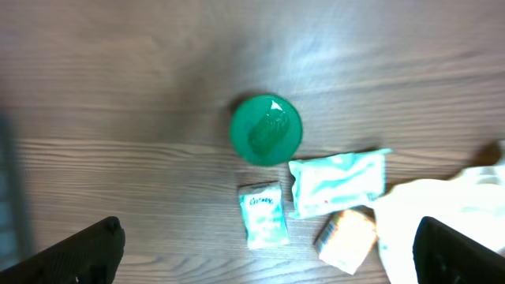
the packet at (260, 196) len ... 3 in.
